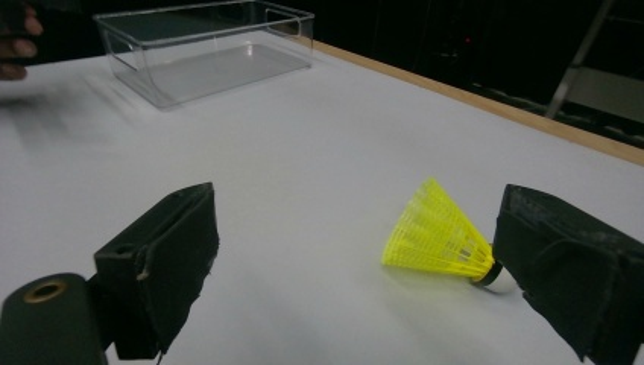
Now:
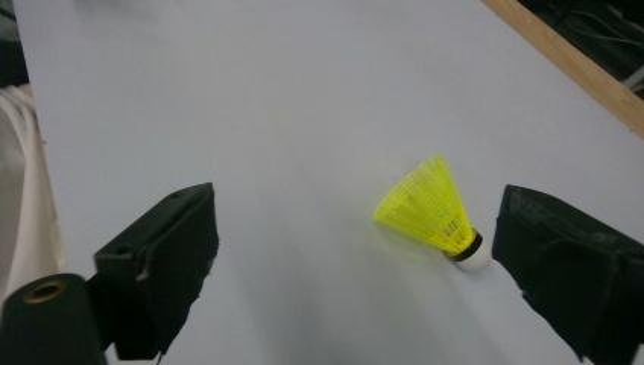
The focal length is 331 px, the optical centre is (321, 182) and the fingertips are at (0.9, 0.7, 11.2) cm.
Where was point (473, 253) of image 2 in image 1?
[498, 275]
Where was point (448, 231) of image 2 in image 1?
[464, 257]
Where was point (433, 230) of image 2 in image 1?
[448, 259]
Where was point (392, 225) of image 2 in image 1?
[404, 268]
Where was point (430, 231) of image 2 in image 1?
[445, 261]
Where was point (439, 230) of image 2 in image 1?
[454, 258]
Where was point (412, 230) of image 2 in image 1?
[424, 264]
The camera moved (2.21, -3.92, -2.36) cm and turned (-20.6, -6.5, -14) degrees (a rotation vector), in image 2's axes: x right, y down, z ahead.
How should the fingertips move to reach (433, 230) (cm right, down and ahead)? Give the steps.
In image 1: (448, 259)
Lens distortion: small
Corrected for the turn = (448, 259) rotated by (20.6, 6.5, 14) degrees = (479, 174)
Parallax in y = 174 - 230 = -56 px
Pixels from centre = 174 - 182 = -8 px
Depth = (focal length × move down - pixels from centre × move ahead) / parallax = (331 × (-3.92) - (-8) × (-2.36)) / (-56) = (-1297.52 - 18.88) / (-56) = -1316.4 / (-56) = 23.5 cm
Right of the camera = (x - centre x) × depth / focal length = (433 - 321) × 23.5 / 331 = 8.0 cm
Down from the camera = (y - centre y) × depth / focal length = (230 - 182) × 23.5 / 331 = 3.4 cm
From the fingertips = (right, down, depth) - fingertips = (8.0, 3.4, 23.5) - (0.9, 0.7, 11.2) = (7.1, 2.7, 12.3) cm
Between the fingers? no
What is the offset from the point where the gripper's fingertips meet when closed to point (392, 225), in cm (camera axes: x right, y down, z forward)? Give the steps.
In image 1: (404, 268)
Lens distortion: small
Corrected for the turn = (404, 268) rotated by (20.6, 6.5, 14) degrees = (432, 171)
Parallax in y = 171 - 225 = -54 px
Pixels from centre = 171 - 182 = -11 px
Depth = (focal length × move down - pixels from centre × move ahead) / parallax = (331 × (-3.92) - (-11) × (-2.36)) / (-54) = (-1297.52 - 25.96) / (-54) = -1323.48 / (-54) = 24.5 cm
Right of the camera = (x - centre x) × depth / focal length = (392 - 321) × 24.5 / 331 = 5.3 cm
Down from the camera = (y - centre y) × depth / focal length = (225 - 182) × 24.5 / 331 = 3.2 cm
From the fingertips = (right, down, depth) - fingertips = (5.3, 3.2, 24.5) - (0.9, 0.7, 11.2) = (4.4, 2.5, 13.3) cm
Between the fingers? no
